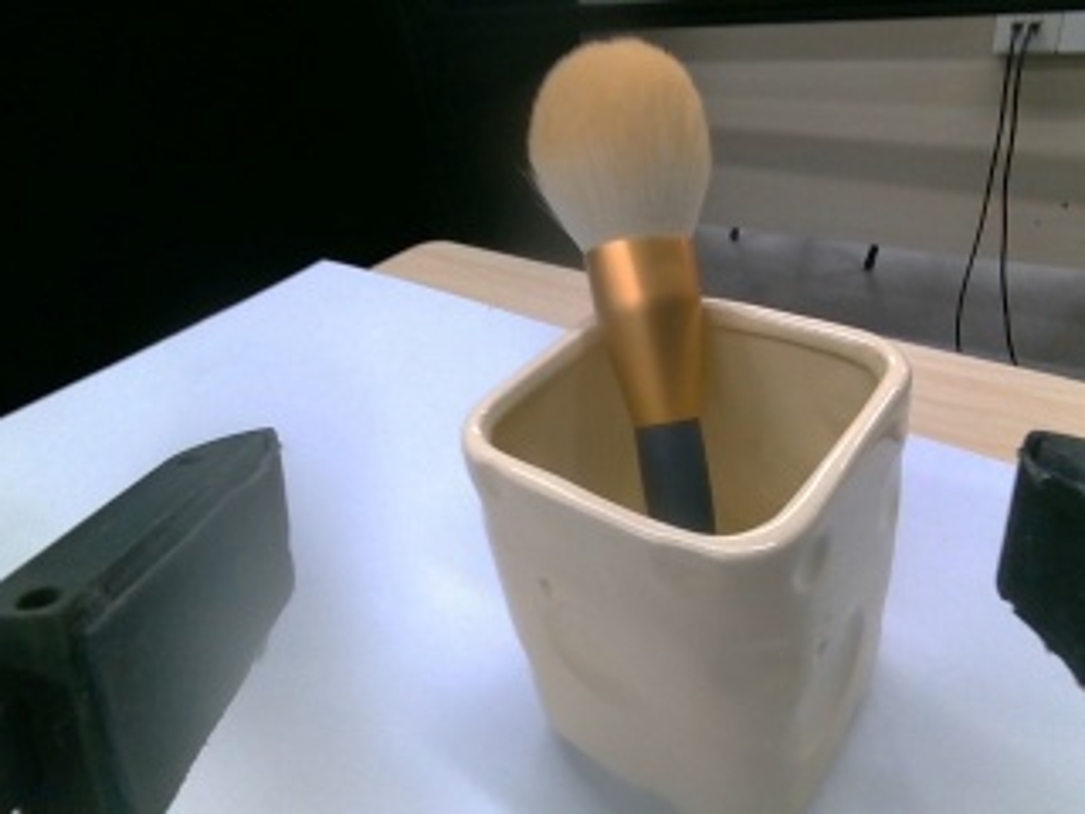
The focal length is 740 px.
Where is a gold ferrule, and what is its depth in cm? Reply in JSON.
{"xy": [642, 266], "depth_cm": 17.7}
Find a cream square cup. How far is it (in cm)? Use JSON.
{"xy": [700, 635], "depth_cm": 13.7}
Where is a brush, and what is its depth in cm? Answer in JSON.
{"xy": [618, 140], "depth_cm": 16.7}
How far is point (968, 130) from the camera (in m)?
1.193
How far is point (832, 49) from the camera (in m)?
1.262
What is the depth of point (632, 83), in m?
0.168
